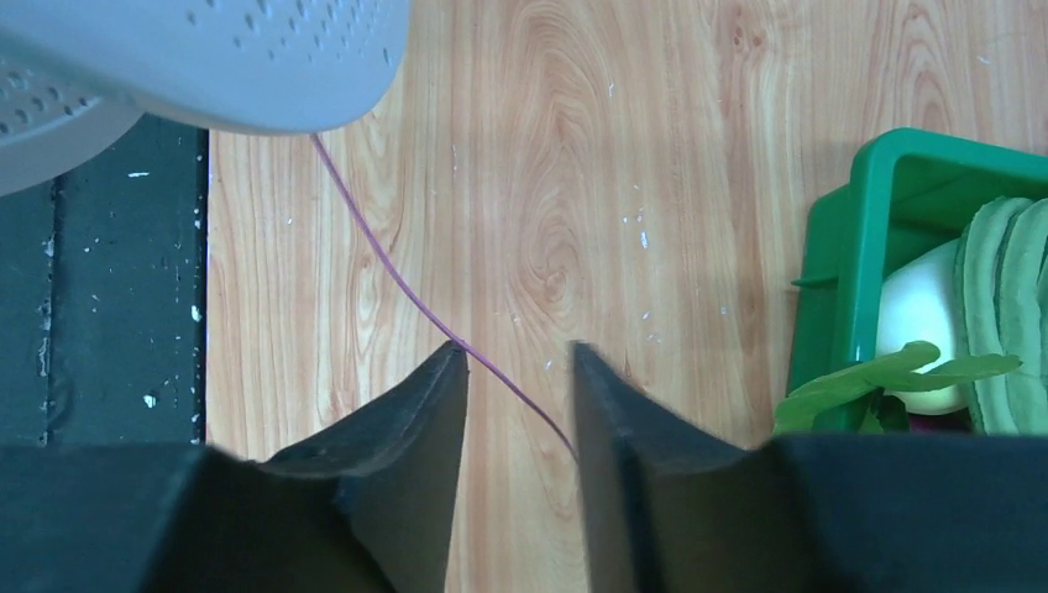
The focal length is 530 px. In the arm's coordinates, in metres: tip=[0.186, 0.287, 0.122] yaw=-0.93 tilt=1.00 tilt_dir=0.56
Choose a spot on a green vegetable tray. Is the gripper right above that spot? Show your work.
Green vegetable tray: pixel (929, 176)
Going straight down, the gripper lands at: (482, 356)
Offset right in the picture ≈ 0.192 m
Offset up in the picture ≈ 0.077 m
Picture right, in the arm's axes = (cos(yaw), sin(yaw)) = (cos(-0.93), sin(-0.93)) = (0.598, -0.802)
Picture up, in the arm's axes = (-sin(yaw), cos(yaw)) = (0.802, 0.598)
Move = offset right × picture right + offset up × picture up = 0.192 × (0.598, -0.802) + 0.077 × (0.802, 0.598) = (0.177, -0.108) m
Target = tip + move = (0.186, 0.287) + (0.177, -0.108) = (0.363, 0.179) m
Distance to move = √(0.177² + (-0.108)²) = 0.207 m
Lined up (within 0.02 m)? 0.207 ≥ 0.02, so no
